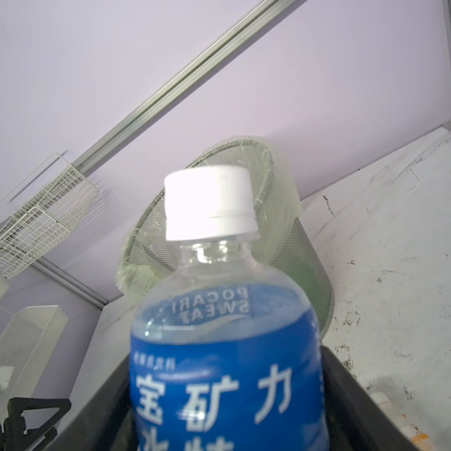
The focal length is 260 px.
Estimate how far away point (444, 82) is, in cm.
54.7
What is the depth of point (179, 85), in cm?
53.1
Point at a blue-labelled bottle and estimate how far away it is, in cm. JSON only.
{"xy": [228, 387], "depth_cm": 5.8}
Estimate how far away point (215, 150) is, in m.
0.458
